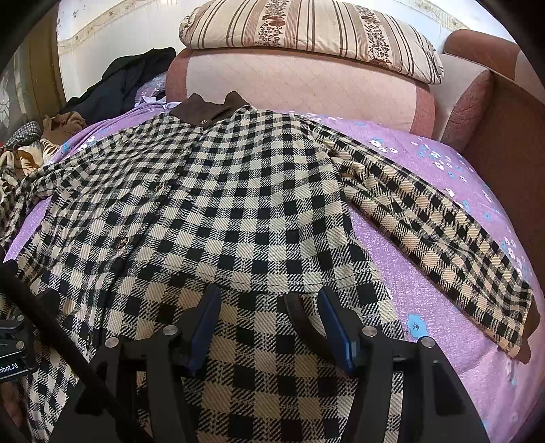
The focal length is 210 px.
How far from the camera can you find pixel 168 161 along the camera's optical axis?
241 millimetres

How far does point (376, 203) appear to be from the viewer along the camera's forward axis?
194 millimetres

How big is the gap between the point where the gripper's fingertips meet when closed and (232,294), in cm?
2.8

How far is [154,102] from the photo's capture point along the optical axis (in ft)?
1.482

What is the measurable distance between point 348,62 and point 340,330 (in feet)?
1.842

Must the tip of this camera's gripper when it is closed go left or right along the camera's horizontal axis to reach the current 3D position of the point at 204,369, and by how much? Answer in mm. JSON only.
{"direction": "left", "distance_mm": 34}

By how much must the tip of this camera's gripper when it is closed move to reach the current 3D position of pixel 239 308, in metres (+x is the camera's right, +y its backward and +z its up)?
(-0.020, -0.003, -0.012)

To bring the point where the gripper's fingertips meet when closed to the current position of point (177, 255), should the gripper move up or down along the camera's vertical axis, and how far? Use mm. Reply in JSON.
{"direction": "up", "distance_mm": 21}

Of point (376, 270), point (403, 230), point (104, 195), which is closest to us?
point (376, 270)

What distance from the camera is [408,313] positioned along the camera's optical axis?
5.37 inches

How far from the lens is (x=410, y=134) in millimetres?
411

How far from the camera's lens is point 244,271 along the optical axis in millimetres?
154

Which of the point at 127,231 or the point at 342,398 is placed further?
the point at 127,231

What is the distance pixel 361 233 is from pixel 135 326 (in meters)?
0.203

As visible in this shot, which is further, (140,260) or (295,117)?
(295,117)

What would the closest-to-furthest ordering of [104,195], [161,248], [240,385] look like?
1. [240,385]
2. [161,248]
3. [104,195]

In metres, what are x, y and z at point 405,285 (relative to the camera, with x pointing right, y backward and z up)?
(0.122, -0.155, -0.045)

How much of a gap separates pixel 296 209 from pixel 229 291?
0.091m

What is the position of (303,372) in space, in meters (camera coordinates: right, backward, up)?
(0.020, -0.102, -0.081)

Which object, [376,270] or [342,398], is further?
[376,270]

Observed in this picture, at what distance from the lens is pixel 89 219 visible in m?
0.169

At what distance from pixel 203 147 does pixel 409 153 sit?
36.7 centimetres

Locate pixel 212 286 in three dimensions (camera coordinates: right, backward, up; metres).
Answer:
(-0.031, -0.108, -0.028)

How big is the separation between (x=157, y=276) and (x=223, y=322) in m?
0.057

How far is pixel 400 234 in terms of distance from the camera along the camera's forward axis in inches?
6.79

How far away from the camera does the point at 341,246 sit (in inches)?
5.44

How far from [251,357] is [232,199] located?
150 millimetres
